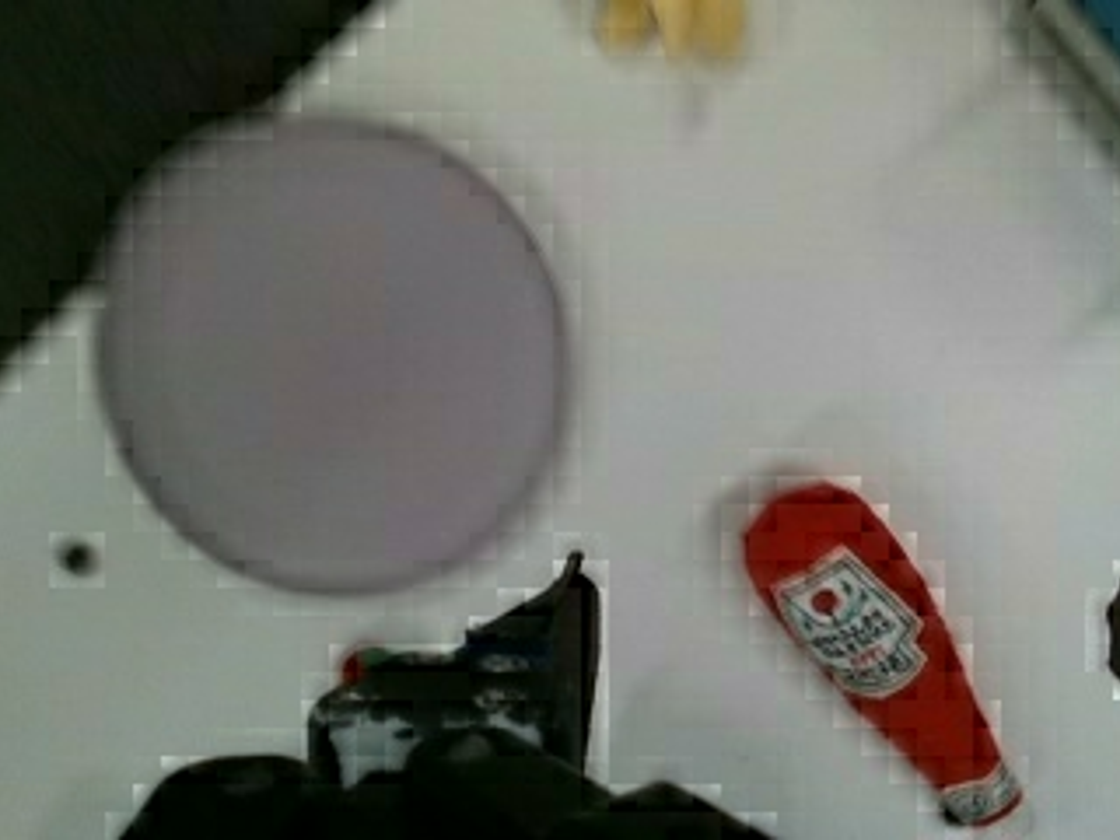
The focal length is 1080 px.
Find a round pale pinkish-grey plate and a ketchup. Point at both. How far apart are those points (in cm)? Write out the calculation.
Round pale pinkish-grey plate: pixel (330, 348), depth ≈ 55.7 cm
Ketchup: pixel (831, 568), depth ≈ 52.6 cm
Offset in the image plane ≈ 27.5 cm
Depth offset = 55.7 - 52.6 = 3.1 cm
Distance = sqrt(offset in the image plane^2 + depth offset^2) = sqrt(27.5^2 + 3.1^2) = 27.7 cm
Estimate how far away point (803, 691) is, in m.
0.571
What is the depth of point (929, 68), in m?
0.567
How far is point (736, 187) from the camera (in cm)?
57.0
